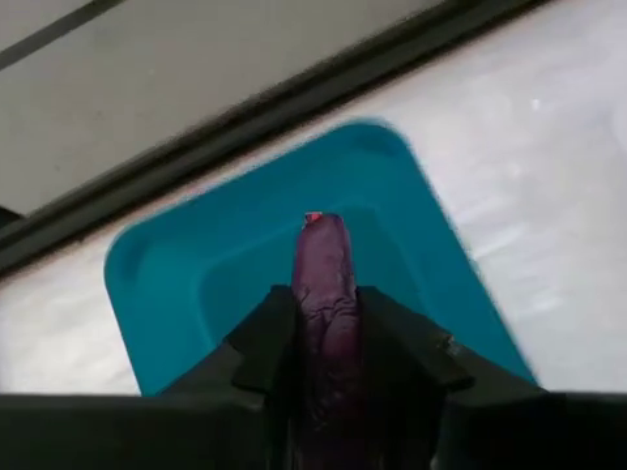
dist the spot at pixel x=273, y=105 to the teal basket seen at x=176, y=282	10.1 centimeters
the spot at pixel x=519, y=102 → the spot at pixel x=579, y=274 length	9.0 centimeters
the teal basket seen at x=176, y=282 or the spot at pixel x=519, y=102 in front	the teal basket seen at x=176, y=282
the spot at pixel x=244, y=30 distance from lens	101.5 centimeters
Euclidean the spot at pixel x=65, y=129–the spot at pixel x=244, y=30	51.2 centimeters
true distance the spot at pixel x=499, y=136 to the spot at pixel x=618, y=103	5.7 centimeters
